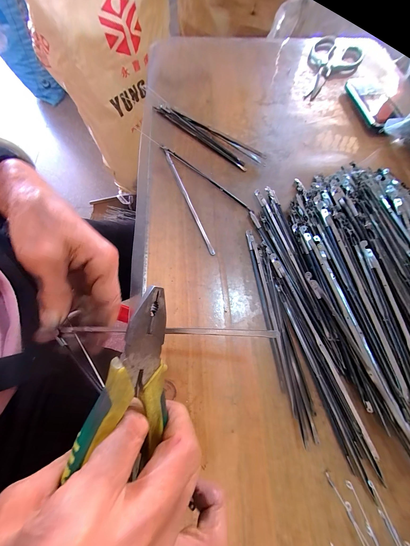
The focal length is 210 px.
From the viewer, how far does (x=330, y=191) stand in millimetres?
236

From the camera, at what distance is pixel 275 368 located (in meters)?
0.196

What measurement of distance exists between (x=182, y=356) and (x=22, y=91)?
2.026 meters

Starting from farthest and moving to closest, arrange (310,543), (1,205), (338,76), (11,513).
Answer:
1. (338,76)
2. (1,205)
3. (310,543)
4. (11,513)

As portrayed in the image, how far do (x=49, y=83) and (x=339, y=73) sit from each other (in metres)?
1.689

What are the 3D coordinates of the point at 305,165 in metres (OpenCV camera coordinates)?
(0.144, -0.153, 0.295)

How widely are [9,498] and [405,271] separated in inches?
12.57

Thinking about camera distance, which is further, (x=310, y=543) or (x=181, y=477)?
(x=310, y=543)

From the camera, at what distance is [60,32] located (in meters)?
0.482

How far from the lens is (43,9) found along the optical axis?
17.87 inches

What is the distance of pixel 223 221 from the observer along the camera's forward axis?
0.257 metres

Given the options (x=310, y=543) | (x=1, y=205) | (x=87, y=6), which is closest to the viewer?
(x=310, y=543)

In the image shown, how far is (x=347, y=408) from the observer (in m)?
0.179

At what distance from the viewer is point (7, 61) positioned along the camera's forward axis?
1.223 m

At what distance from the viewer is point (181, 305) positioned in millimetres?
218

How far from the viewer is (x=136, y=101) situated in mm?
698

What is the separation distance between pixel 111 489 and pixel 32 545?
26mm

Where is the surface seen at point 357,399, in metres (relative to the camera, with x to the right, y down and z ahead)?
(0.139, 0.115, 0.188)

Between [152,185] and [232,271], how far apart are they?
0.162 meters

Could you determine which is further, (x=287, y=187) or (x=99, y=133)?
(x=99, y=133)

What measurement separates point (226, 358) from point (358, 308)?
13.2cm

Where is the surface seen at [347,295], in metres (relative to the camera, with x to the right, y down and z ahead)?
(0.135, 0.021, 0.196)

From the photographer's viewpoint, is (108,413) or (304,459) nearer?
(108,413)
